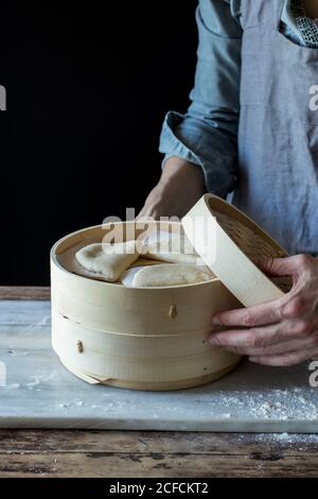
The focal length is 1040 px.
What depth would a depth sensor at the camera report for the bamboo steamer lid?
Answer: 1058 millimetres
Give your best guess for how wide the bamboo steamer basket at [155, 313] is.
Answer: 185 millimetres
